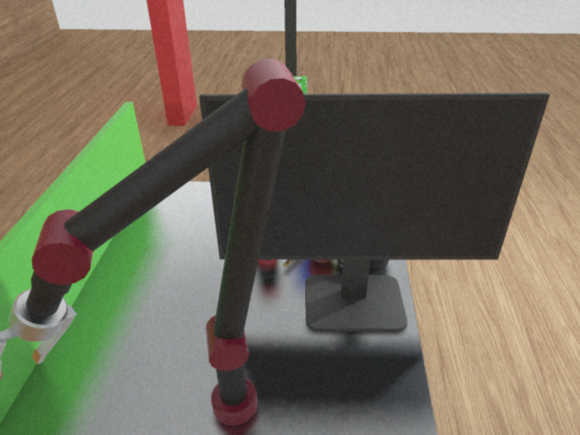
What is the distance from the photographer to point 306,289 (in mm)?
1123

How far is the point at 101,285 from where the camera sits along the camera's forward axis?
3.797 ft

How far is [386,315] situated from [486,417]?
2.463 feet

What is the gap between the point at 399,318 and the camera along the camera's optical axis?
104.8cm

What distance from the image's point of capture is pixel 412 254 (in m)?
1.009

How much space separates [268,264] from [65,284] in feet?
2.203

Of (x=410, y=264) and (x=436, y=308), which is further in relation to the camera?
(x=410, y=264)

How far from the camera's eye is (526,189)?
8.533 ft

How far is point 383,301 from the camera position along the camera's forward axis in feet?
3.572

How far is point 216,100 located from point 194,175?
0.954ft

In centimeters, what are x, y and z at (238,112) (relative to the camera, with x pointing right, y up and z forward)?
(-5.7, 11.8, 54.3)

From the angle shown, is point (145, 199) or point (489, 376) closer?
point (145, 199)

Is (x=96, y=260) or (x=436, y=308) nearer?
(x=96, y=260)

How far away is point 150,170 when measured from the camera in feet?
1.814

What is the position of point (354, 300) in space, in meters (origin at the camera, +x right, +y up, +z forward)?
(0.147, -0.187, 1.093)

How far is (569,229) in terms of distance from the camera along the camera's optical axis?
7.583ft

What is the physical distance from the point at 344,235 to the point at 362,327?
206mm
